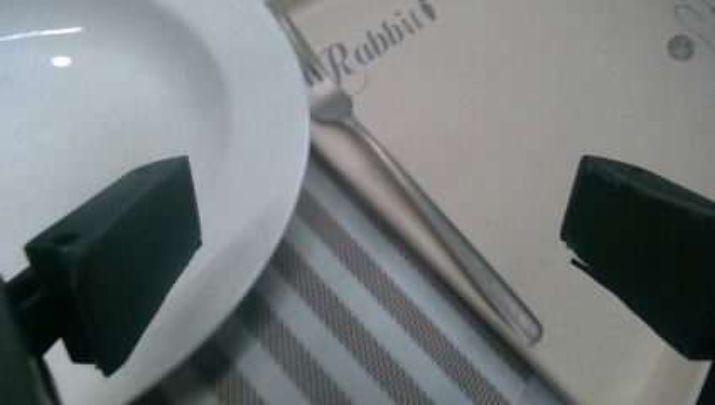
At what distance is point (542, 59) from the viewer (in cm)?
22.7

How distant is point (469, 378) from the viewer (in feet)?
0.492

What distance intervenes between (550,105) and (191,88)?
19.5 centimetres

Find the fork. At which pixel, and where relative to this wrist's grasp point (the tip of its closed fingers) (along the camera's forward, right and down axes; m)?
[422, 210], offset (0.064, 0.026, 0.008)

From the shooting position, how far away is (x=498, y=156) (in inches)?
7.61

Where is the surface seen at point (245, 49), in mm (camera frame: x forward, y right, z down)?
(154, -47, -65)

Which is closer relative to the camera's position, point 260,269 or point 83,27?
point 260,269

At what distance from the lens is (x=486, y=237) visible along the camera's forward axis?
0.175 metres

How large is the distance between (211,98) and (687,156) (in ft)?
0.888

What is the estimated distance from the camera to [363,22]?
0.211m

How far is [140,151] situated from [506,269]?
17.1 centimetres

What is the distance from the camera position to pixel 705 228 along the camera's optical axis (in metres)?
0.060

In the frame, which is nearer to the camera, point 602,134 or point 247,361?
point 247,361

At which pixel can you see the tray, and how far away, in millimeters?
(521,108), 209 millimeters

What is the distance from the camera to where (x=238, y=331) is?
0.140 meters

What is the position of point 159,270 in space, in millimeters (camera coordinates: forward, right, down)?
(73, -40, 14)

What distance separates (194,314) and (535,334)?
0.137 metres

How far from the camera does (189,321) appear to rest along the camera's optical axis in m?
0.107

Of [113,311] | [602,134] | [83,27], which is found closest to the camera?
[113,311]

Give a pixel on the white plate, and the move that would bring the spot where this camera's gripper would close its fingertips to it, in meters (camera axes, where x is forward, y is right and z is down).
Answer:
(152, 127), offset (0.051, -0.094, -0.028)
